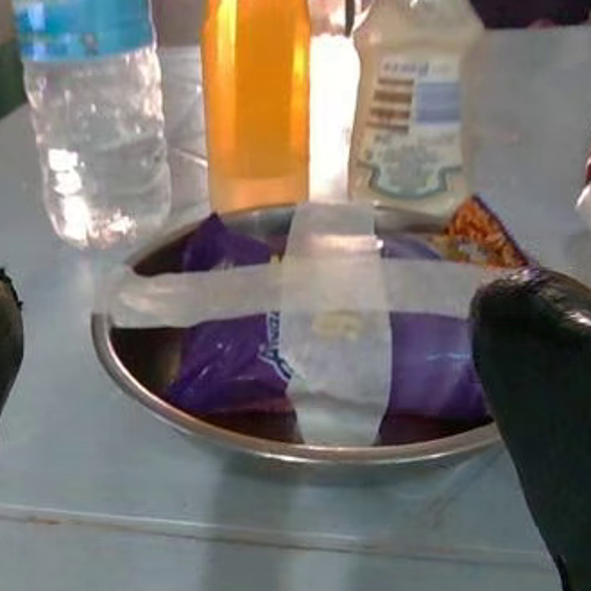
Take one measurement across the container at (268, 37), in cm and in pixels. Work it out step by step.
True size ≈ 4.9 cm
Opposite edges: (203, 37), (308, 37)
Size in the image = 308 - 203 = 105 px
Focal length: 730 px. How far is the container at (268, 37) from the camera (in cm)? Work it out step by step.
Distance from the camera = focal length * true size / size in the image = 730 * 4.9 / 105 = 34.1 cm
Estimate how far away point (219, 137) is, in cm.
36.0
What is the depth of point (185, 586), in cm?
20.4
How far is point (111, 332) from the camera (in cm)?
23.8
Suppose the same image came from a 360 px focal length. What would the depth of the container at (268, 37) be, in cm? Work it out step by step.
Distance from the camera = focal length * true size / size in the image = 360 * 4.9 / 105 = 16.8 cm
